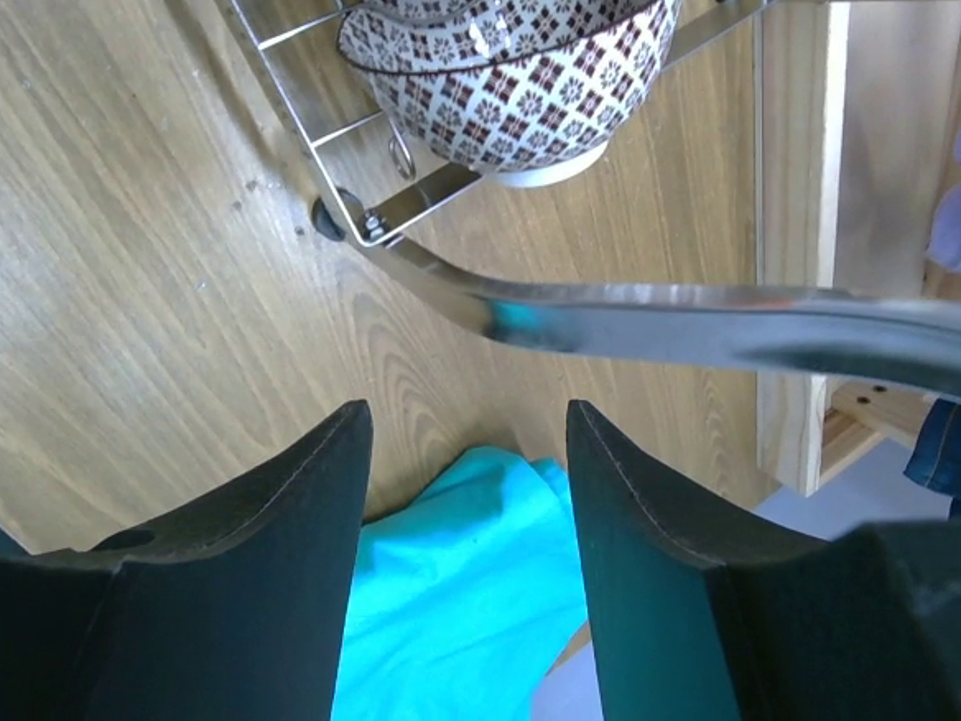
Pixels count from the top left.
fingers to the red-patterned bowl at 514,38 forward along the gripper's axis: 17.7 centimetres
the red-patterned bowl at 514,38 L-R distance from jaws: right: 1.6 centimetres
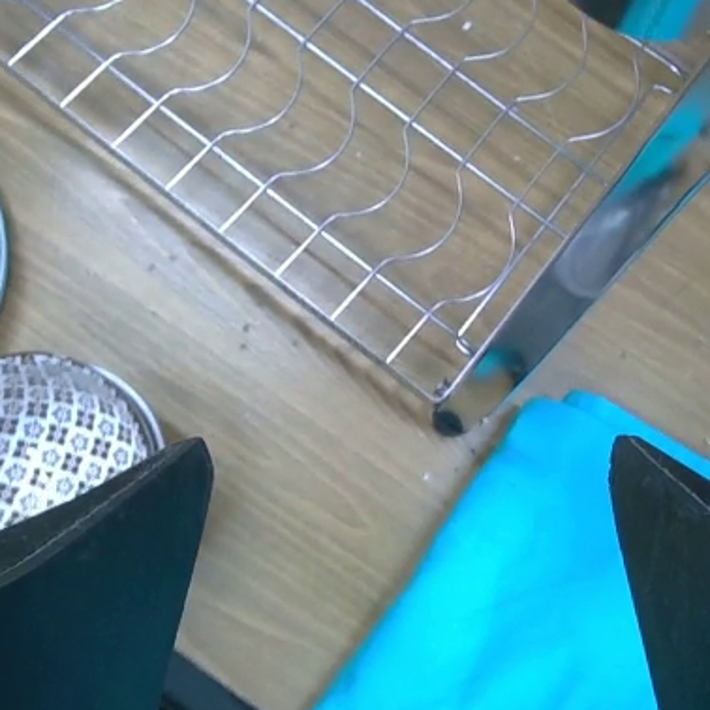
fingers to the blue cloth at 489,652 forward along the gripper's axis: 4.6 centimetres
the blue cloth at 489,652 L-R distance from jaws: right: 3.3 centimetres
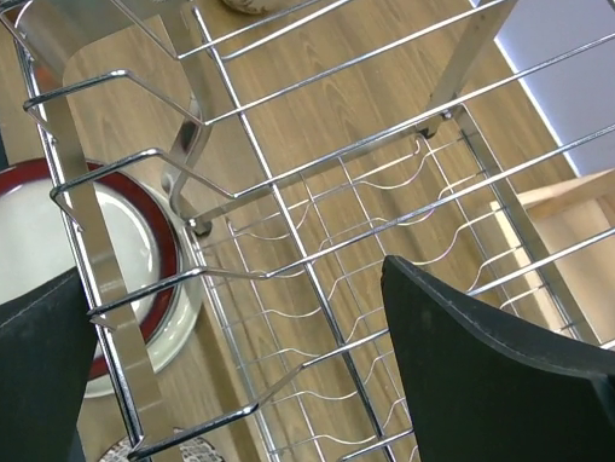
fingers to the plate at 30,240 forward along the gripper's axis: 16.6 centimetres
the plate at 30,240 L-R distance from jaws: left: 19.8 centimetres
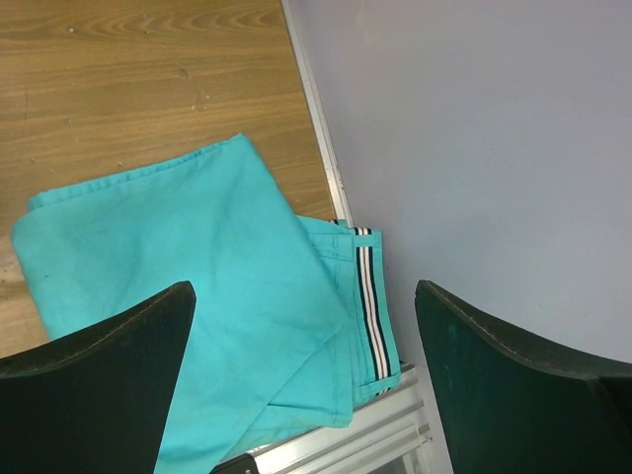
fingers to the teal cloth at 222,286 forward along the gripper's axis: 12.4 centimetres
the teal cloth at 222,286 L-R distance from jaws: left: 8.5 centimetres
